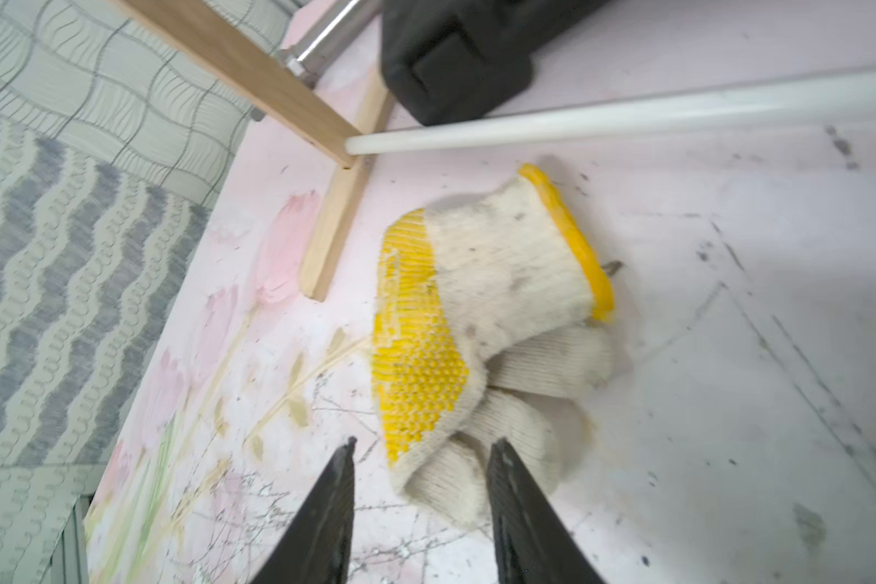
[INFO] gripper translation to the white rod: 118 mm right; 75 mm up; 59 mm forward
[INFO] the glove at 490,273 left-right offset from the gripper axis: 32 mm right
[INFO] forward gap from the gripper tips along the gripper's pointing direction to the glove at 490,273: 84 mm
